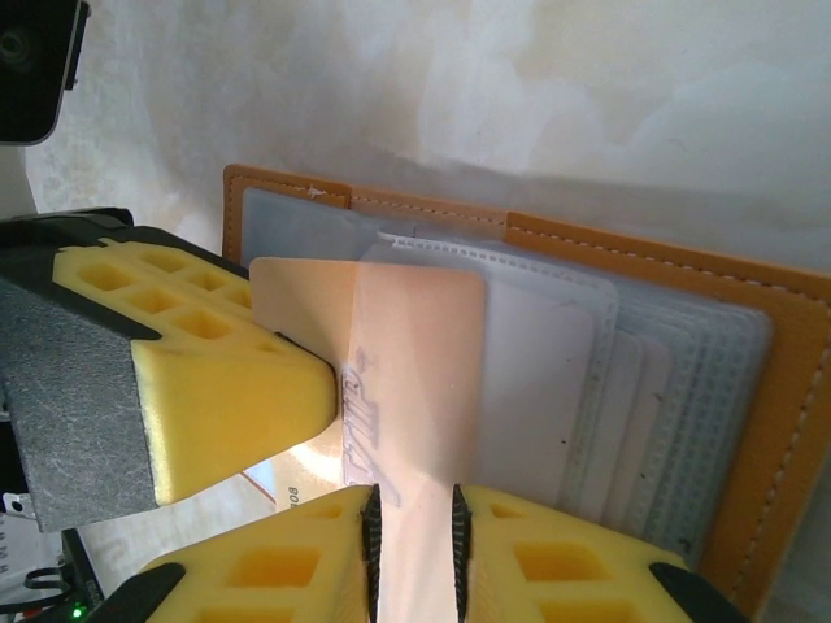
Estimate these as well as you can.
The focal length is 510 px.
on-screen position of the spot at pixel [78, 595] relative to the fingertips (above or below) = Below.
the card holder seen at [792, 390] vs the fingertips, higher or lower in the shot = Higher.
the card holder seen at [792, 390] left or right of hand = Right.
